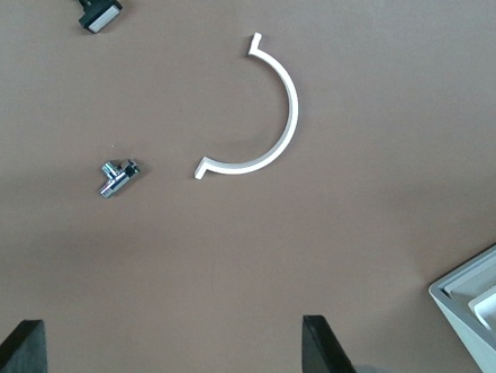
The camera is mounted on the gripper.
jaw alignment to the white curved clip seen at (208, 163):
0.6 inches right / 1.0 inches up
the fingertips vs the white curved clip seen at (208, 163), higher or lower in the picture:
lower
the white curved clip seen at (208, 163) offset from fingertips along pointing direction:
15.4 inches
